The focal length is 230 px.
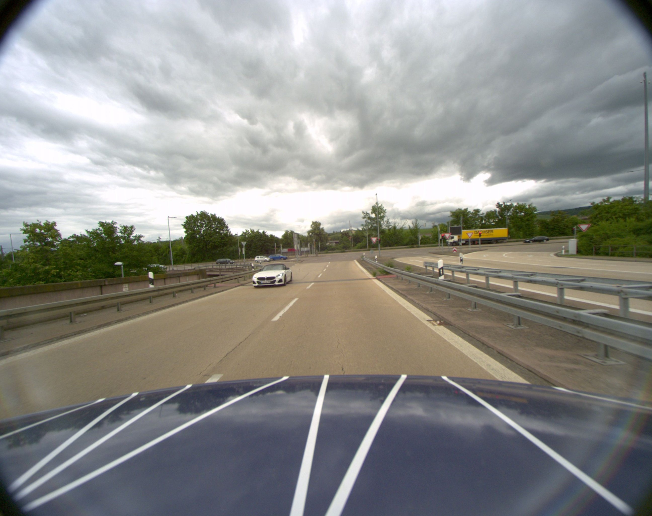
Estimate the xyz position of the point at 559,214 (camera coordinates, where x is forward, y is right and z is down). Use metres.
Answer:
(60.31, 61.19, -12.24)

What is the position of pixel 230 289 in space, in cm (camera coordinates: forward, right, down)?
(1355, -573, 173)

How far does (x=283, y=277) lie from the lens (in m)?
13.1

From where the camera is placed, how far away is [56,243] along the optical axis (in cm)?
2590

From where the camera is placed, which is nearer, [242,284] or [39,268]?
[242,284]

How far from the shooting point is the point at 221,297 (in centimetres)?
1083

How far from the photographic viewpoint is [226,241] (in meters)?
71.6

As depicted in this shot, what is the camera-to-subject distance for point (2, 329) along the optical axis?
447 cm

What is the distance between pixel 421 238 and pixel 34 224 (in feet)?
240

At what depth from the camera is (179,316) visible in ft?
24.0

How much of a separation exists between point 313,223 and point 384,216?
21.5 m

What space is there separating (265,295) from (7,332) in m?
7.28

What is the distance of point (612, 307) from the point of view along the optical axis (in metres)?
5.35

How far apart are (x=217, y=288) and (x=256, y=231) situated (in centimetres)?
6608

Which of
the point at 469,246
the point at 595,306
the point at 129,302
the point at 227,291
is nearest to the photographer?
the point at 595,306

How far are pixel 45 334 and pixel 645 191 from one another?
206ft

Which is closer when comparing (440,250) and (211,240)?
(440,250)

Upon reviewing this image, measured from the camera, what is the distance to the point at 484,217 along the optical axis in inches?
2511

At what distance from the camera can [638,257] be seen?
18165 mm

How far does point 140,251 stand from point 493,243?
236 feet

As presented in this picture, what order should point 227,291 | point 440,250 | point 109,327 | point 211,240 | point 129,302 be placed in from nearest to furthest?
1. point 109,327
2. point 129,302
3. point 227,291
4. point 440,250
5. point 211,240

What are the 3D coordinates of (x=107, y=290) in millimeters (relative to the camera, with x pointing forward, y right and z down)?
(8006, -7688, 1027)

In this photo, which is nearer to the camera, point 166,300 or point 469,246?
point 166,300
